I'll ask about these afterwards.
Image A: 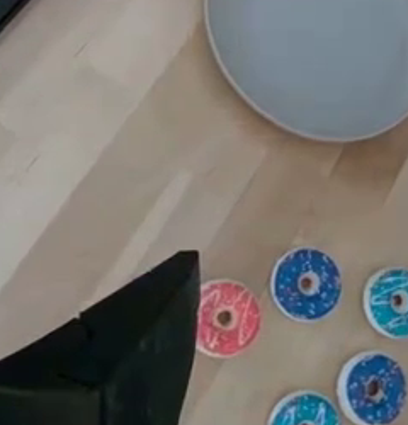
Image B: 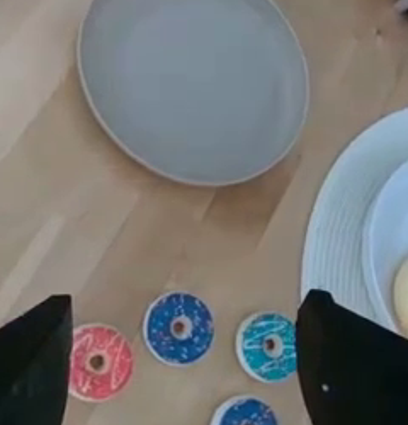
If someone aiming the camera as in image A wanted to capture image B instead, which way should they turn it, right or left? right
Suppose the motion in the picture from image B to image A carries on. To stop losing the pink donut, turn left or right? right
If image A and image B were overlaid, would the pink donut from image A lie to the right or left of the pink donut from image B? right
